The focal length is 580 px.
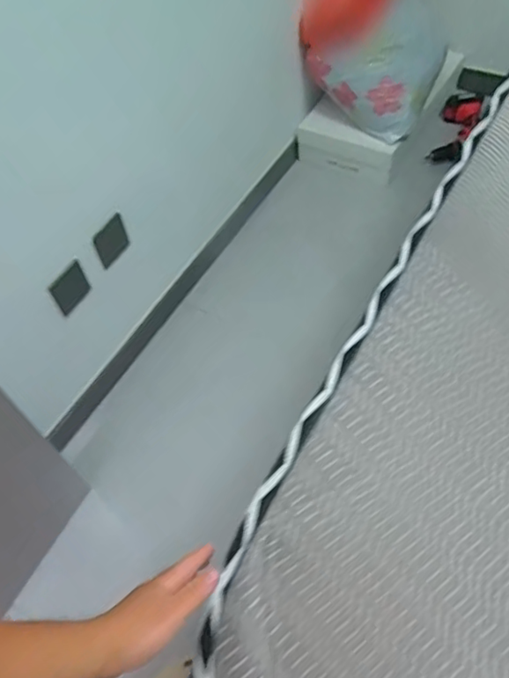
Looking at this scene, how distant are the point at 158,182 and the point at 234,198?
0.387 metres

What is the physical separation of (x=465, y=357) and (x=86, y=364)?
33.40 inches

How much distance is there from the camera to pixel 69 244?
1.020 meters

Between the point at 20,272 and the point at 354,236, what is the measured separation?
913 mm

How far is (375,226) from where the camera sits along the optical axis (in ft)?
5.130

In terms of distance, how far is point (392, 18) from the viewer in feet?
4.522

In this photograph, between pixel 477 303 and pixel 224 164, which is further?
pixel 224 164

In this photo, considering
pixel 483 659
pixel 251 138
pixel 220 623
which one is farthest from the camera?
pixel 251 138

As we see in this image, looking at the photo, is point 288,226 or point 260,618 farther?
point 288,226

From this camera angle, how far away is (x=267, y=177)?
158.1cm

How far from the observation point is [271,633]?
0.515 m

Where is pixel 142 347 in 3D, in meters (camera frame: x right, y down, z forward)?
(-0.274, 0.022, 1.392)

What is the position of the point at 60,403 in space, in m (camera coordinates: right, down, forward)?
(-0.417, 0.138, 1.209)

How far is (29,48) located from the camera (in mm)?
565

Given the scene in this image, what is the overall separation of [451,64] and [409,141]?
11.23 inches

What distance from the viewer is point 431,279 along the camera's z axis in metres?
0.682

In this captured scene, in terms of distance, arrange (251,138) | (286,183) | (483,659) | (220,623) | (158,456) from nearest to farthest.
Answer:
1. (220,623)
2. (483,659)
3. (251,138)
4. (158,456)
5. (286,183)

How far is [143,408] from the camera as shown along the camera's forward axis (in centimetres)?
141.8

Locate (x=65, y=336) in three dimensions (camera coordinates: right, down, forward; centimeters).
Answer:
(-38.4, -0.5, 115.5)

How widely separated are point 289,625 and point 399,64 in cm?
131.2

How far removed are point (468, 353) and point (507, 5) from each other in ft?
4.421

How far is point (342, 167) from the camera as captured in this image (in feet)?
5.282

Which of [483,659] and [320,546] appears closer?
[320,546]
